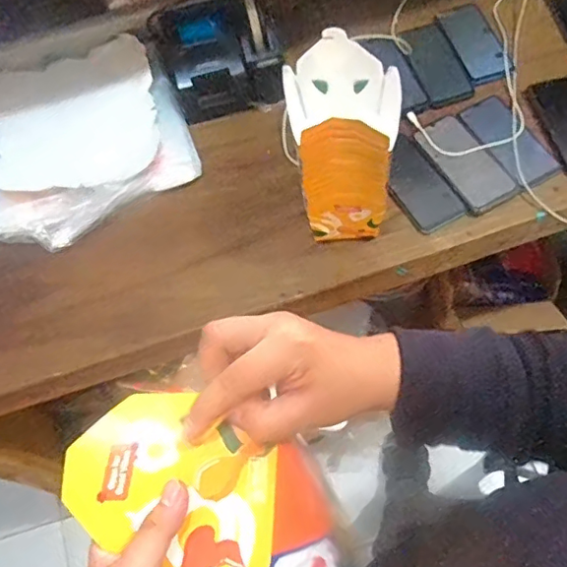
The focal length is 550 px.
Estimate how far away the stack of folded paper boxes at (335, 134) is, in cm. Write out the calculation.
Edge pixels: (335, 28), (355, 240)
Physical size across the line of sight ≈ 26.5 cm
Size in pixels = √((355 − 335)² + (240 − 28)²) = 213 px
Distance = focal length × physical size / size in pixels = 550 × 26.5 / 213 = 68.4 cm
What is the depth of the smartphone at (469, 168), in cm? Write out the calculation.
Edge pixels: (434, 122), (499, 204)
Physical size across the line of sight ≈ 15.1 cm
Size in pixels = √((499 − 434)² + (204 − 122)²) = 105 px
Distance = focal length × physical size / size in pixels = 550 × 15.1 / 105 = 79.1 cm
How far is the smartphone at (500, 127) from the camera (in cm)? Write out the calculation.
Edge pixels: (474, 104), (544, 181)
Physical size across the line of sight ≈ 15.3 cm
Size in pixels = √((544 − 474)² + (181 − 104)²) = 104 px
Distance = focal length × physical size / size in pixels = 550 × 15.3 / 104 = 80.9 cm
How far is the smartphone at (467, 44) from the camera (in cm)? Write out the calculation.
Edge pixels: (455, 8), (497, 80)
Physical size across the line of sight ≈ 13.1 cm
Size in pixels = √((497 − 455)² + (80 − 8)²) = 83 px
Distance = focal length × physical size / size in pixels = 550 × 13.1 / 83 = 86.8 cm
